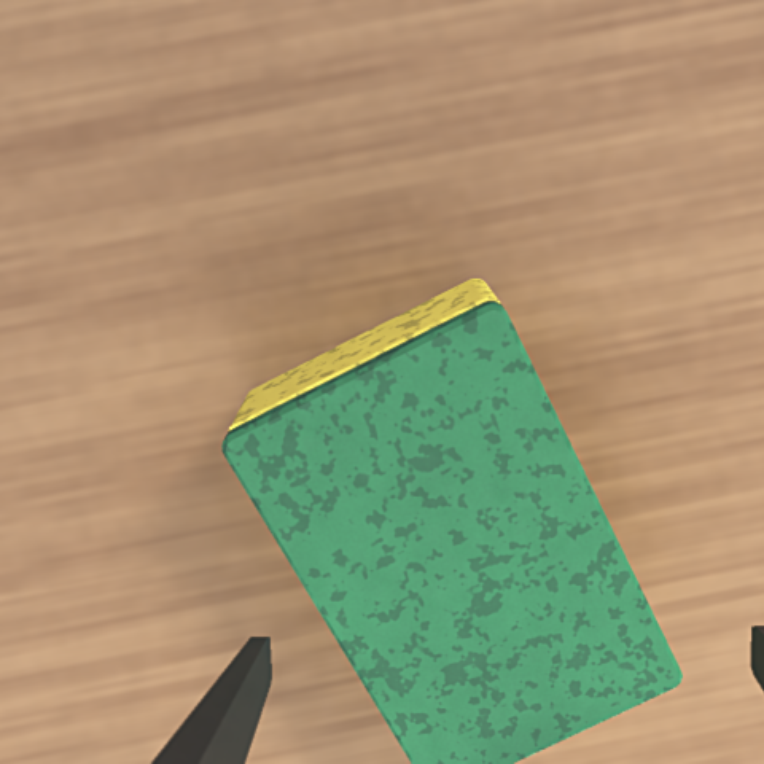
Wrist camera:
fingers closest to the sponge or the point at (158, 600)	The sponge
